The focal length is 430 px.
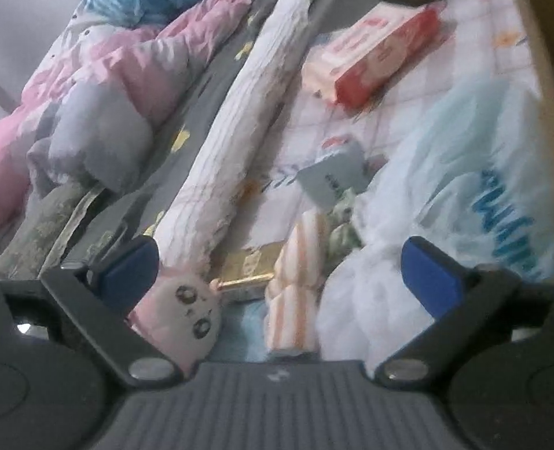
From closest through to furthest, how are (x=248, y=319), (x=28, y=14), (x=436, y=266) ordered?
(x=436, y=266) < (x=248, y=319) < (x=28, y=14)

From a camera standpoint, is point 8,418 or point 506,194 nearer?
point 8,418

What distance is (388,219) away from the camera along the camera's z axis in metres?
0.261

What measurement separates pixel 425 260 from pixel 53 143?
30.75 inches

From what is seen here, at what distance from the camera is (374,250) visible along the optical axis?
10.22 inches

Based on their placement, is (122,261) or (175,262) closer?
(122,261)

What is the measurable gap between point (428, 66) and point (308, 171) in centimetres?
23.4

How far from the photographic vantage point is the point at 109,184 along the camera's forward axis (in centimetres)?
76.3

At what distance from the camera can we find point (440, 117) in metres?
0.265

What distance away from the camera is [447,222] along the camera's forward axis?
0.228 meters

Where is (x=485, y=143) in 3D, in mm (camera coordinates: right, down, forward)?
(125, -45, 236)

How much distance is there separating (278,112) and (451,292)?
0.588 meters

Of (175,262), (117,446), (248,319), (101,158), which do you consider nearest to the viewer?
(117,446)

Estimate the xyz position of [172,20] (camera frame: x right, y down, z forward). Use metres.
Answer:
(-0.322, -0.607, 1.175)

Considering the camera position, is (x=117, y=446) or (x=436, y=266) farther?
(x=436, y=266)

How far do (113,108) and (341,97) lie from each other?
0.446 meters

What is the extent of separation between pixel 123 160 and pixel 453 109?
0.633 m

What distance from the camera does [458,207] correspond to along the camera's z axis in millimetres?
229

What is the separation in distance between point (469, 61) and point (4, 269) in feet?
2.775

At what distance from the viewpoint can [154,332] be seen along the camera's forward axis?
37.9 centimetres

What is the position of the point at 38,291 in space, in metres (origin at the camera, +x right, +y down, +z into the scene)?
(-0.050, 0.016, 0.082)

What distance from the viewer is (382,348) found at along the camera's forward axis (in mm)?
220

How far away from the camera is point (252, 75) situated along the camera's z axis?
0.662 meters
